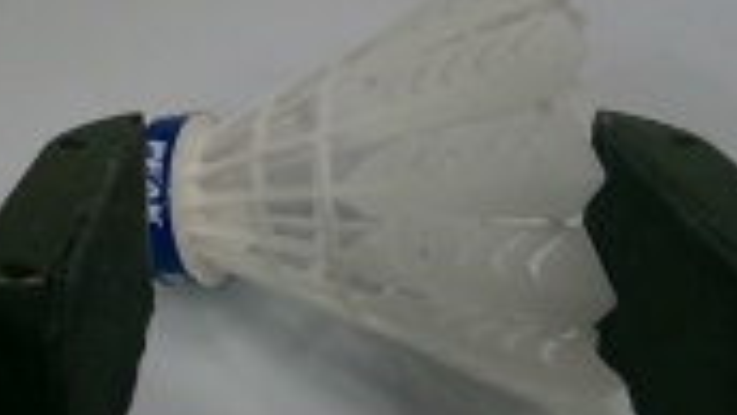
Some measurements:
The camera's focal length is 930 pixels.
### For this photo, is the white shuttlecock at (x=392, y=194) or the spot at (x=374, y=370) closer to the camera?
The white shuttlecock at (x=392, y=194).

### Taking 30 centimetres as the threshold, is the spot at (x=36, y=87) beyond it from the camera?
Nope.

